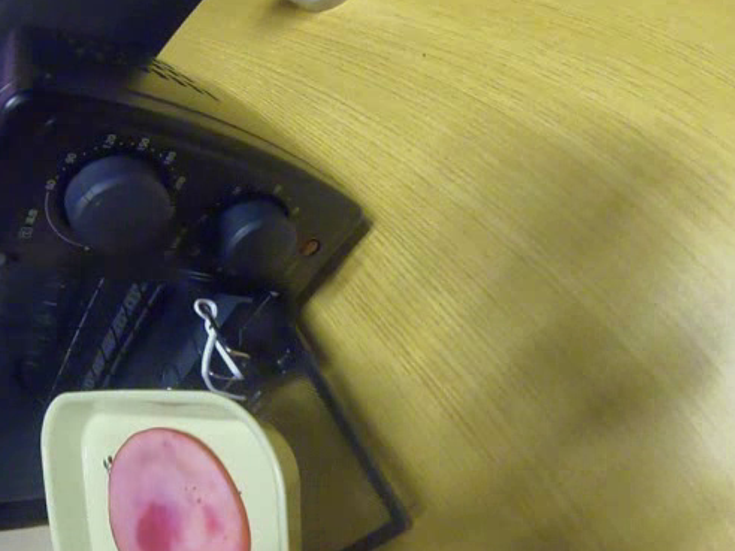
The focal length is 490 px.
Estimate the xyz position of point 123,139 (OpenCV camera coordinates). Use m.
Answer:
(-0.077, -0.057, 0.145)

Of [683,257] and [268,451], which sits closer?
[268,451]

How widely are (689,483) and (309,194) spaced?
0.729 feet

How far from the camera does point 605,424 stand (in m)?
0.189

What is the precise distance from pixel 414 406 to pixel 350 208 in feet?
0.393

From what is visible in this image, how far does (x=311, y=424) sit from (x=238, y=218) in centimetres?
15.3

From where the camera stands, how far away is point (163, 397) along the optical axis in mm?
152

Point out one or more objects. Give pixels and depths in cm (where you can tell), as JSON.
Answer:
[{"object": "pink slice", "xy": [178, 518], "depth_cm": 14.8}, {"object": "black toaster oven", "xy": [93, 259]}, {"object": "tan wood-grain table", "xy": [631, 317], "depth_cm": 19.3}]

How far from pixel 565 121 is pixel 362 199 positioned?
0.128 metres

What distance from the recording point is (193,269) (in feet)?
0.662

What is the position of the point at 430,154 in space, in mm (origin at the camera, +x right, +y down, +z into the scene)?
(36, -78, 265)

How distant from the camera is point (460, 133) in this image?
0.840ft

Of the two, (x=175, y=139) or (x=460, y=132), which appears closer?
(x=175, y=139)

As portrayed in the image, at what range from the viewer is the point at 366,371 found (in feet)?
0.871

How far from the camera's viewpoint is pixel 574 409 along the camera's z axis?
0.199 meters

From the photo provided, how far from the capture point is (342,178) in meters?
0.298

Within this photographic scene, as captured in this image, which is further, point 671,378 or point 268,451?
point 671,378

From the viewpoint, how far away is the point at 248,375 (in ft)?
0.746
